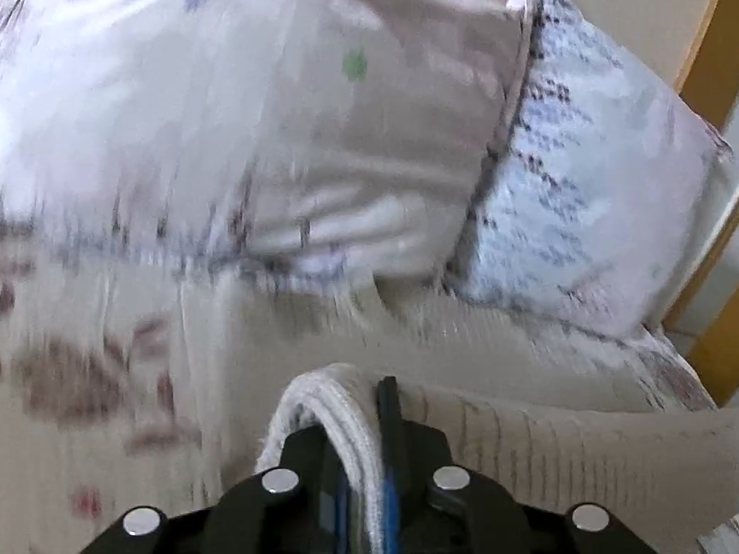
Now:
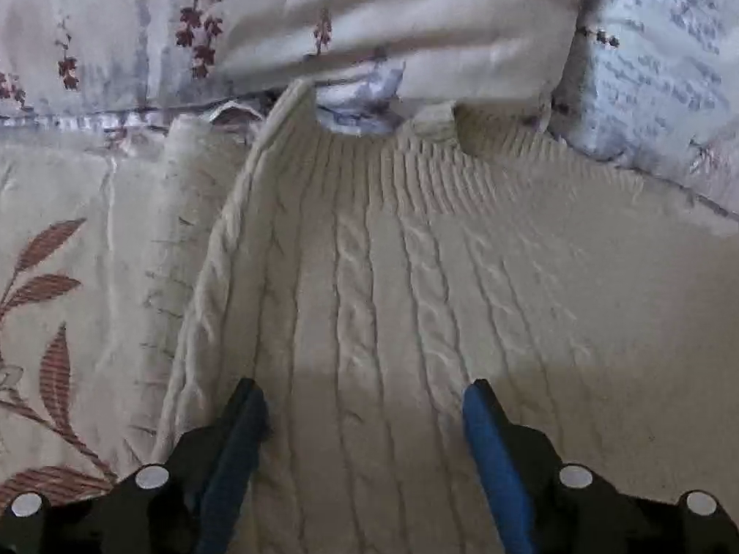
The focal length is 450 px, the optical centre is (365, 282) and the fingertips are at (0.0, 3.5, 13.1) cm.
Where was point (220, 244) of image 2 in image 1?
[253, 338]
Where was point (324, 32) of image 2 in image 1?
[306, 231]
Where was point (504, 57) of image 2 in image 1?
[408, 246]
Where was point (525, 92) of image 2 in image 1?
[421, 267]
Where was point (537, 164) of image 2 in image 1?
[430, 309]
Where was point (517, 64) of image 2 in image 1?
[416, 249]
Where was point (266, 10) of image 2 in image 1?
[277, 217]
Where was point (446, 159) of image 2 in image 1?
[368, 307]
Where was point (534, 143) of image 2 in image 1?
[430, 296]
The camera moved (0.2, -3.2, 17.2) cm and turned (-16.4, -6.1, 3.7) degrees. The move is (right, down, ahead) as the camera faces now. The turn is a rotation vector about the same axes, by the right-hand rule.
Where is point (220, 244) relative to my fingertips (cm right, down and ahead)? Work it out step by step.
In image 1: (253, 338)
Lens distortion: small
Corrected for the turn = (253, 338) rotated by (16.4, 6.1, -3.7) degrees = (302, 214)
Shift in x = 302 - 220 = 82 px
Pixels from centre = 302 - 365 = -63 px
Depth = (focal length × move right - pixels from centre × move ahead) / shift = (450 × 0.2 - (-63) × 17.2) / 82 = (90 - (-1083.6)) / 82 = 1173.6 / 82 = 14.3 cm
Right of the camera ≈ -4.8 cm
Down from the camera ≈ -1.2 cm
Offset = (right, down, depth) - fingertips = (-4.8, -1.2, 14.3) - (0.0, 3.5, 13.1) = (-4.8, -4.7, 1.2) cm
Between the fingers? no
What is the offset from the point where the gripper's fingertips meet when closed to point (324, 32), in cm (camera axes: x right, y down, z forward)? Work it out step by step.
In image 1: (306, 231)
Lens distortion: too large to triangulate
Estimated depth ≈ 18.3 cm
Right of the camera ≈ -1.8 cm
Down from the camera ≈ -11.4 cm
Offset = (right, down, depth) - fingertips = (-1.8, -11.4, 18.3) - (0.0, 3.5, 13.1) = (-1.8, -14.9, 5.2) cm
Between the fingers? no
